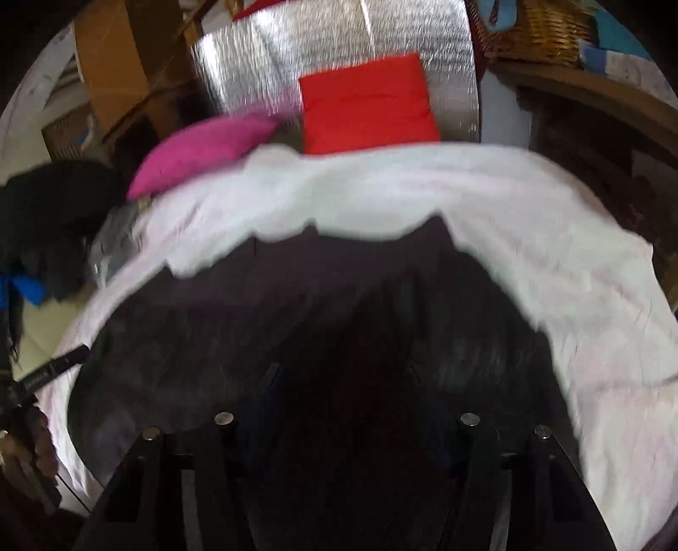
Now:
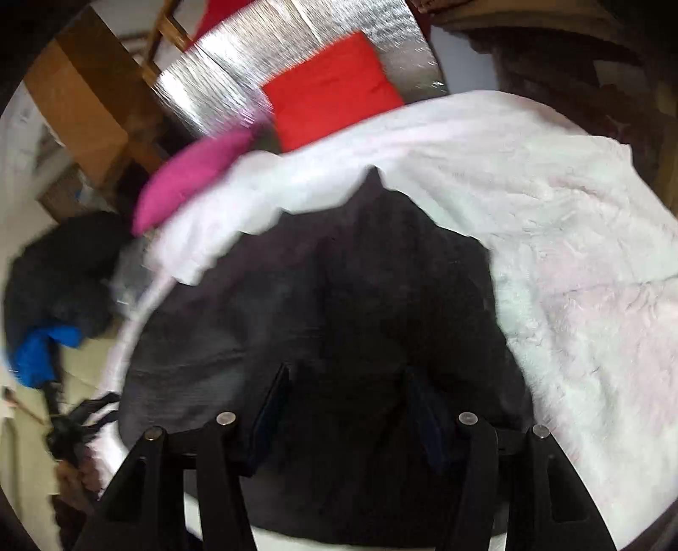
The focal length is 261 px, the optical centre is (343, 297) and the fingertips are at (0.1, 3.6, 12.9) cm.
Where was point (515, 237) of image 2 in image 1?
[561, 325]
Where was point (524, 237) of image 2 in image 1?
[568, 326]
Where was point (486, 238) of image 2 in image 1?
[536, 321]
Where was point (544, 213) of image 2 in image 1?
[585, 304]
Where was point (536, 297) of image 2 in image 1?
[572, 387]
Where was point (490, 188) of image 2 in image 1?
[540, 266]
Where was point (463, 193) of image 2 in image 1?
[517, 265]
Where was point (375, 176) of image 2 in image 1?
[439, 222]
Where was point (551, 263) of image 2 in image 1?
[586, 356]
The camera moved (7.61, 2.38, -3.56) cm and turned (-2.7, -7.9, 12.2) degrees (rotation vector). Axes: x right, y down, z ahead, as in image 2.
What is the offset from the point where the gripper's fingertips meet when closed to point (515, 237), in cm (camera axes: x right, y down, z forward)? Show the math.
Match in image 1: (561, 325)
Lens distortion: too large to triangulate
Depth by eye ≈ 18.3 cm
Right of the camera ≈ 14.7 cm
Down from the camera ≈ -5.1 cm
From the fingertips = (right, down, depth) - fingertips = (14.7, -5.1, 18.3) - (0.1, 3.6, 12.9) = (14.6, -8.7, 5.4) cm
If I closed now, would that point be between the fingertips? no
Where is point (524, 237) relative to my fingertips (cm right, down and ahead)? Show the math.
Match in image 1: (568, 326)
Lens distortion: too large to triangulate
Depth by eye ≈ 17.8 cm
Right of the camera ≈ 15.4 cm
Down from the camera ≈ -5.1 cm
From the fingertips = (right, down, depth) - fingertips = (15.4, -5.1, 17.8) - (0.1, 3.6, 12.9) = (15.3, -8.7, 4.9) cm
If I closed now, would that point be between the fingertips? no
